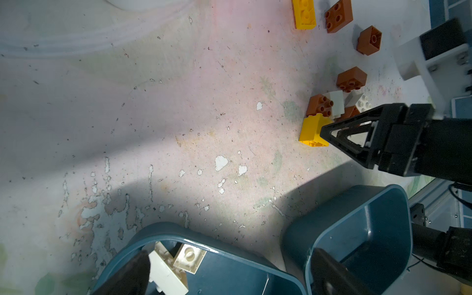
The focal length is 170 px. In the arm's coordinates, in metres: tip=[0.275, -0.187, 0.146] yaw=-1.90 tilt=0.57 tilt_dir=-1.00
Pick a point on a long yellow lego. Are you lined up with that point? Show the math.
Long yellow lego: at (302, 14)
Spot straight below the gripper: (190, 198)
Gap right in the image ≈ 0.173 m
Gap up in the image ≈ 0.260 m
Image right, in the arm's axes = (cos(yaw), sin(yaw)) = (cos(-1.90), sin(-1.90)) = (-0.323, -0.946)
Image up, in the arm's axes = (-sin(yaw), cos(yaw)) = (0.946, -0.323)
Move = gap right × image right + gap up × image up = 0.173 × (-0.323, -0.946) + 0.260 × (0.946, -0.323) = (0.190, -0.248) m
Goal = tip + move = (0.275, -0.187) + (0.190, -0.248) = (0.465, -0.435) m
Distance to move = √(0.190² + (-0.248)²) = 0.312 m
Lined up (within 0.02 m)? 0.312 ≥ 0.02, so no
